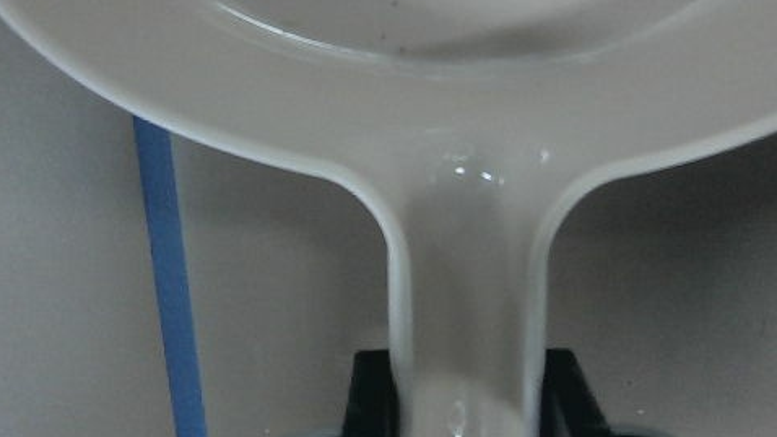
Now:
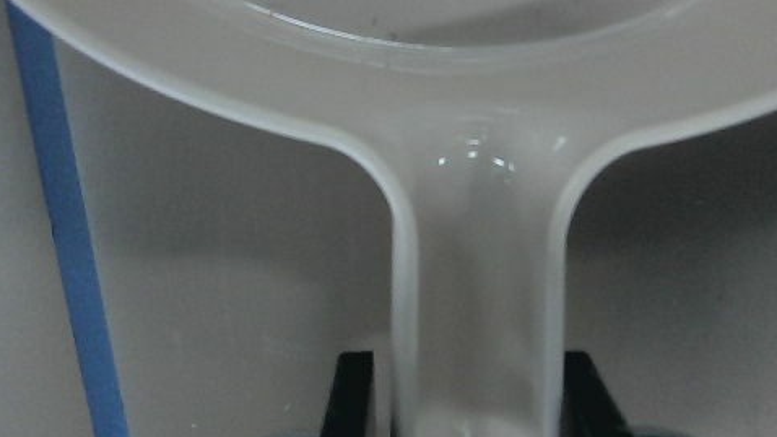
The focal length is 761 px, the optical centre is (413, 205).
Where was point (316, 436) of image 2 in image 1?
on the gripper
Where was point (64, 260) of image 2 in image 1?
[153, 187]
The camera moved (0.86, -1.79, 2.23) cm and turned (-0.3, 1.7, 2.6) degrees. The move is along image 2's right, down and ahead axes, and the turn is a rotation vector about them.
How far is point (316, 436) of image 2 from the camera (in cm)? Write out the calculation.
Same point in image 1: it moves with the camera, so can't triangulate
Depth ≈ 12.0 cm
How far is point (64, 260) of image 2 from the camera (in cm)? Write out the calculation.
Same point in image 1: (153, 187)
Lens distortion: small
With the camera's turn undone = (153, 187) rotated by (0.3, -1.7, -2.6) degrees = (127, 195)
Disparity in y = 195 - 260 = -65 px
Pixels from centre = 195 - 205 = -10 px
Depth = (focal length · move down - pixels from centre · move ahead) / disparity = (761 · (-1.79) - (-10) · 2.23) / (-65) = (-1362.19 - (-22.3)) / (-65) = -1339.89 / (-65) = 20.6 cm
